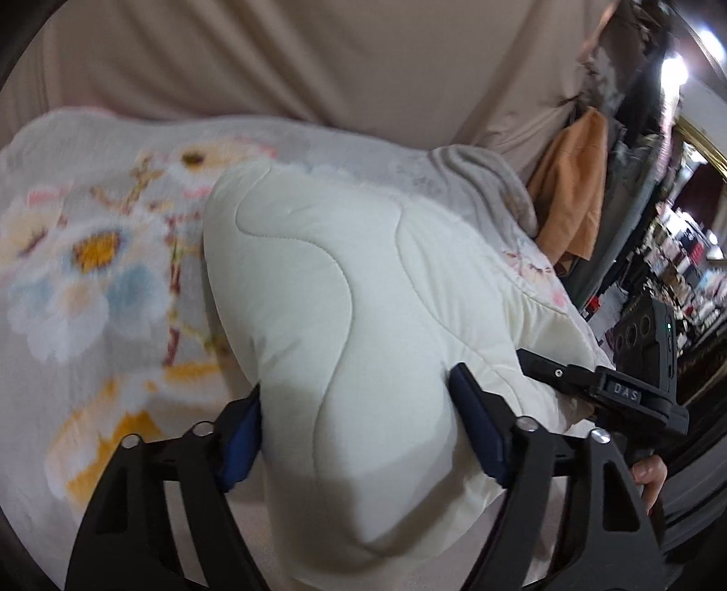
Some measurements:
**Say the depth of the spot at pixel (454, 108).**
Approximately 53.1 centimeters.

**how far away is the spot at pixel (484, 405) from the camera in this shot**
Approximately 8.6 centimeters.

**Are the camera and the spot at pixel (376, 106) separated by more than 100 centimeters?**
No.

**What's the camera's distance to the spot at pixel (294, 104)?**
Approximately 44.4 centimeters.

